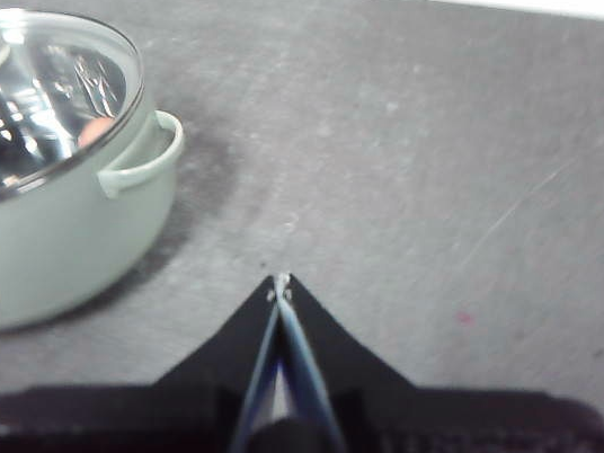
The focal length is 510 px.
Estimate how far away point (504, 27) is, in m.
0.676
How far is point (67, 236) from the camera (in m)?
0.325
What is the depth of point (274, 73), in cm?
61.4
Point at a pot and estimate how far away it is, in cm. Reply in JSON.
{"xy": [46, 215], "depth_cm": 30.8}
